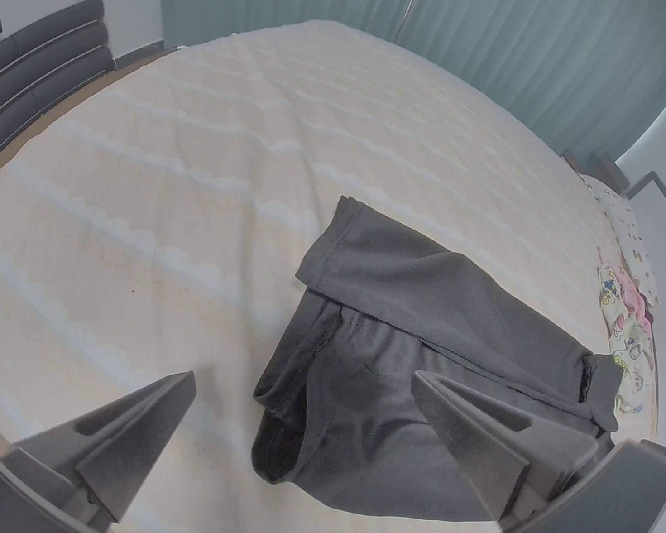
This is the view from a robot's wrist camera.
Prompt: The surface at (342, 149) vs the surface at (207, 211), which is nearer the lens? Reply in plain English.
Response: Between the surface at (342, 149) and the surface at (207, 211), the one that comes first in depth is the surface at (207, 211).

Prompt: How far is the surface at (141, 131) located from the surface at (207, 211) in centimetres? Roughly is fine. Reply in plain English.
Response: The direct distance between the surface at (141, 131) and the surface at (207, 211) works out to 14 centimeters.

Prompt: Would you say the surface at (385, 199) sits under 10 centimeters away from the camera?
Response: no

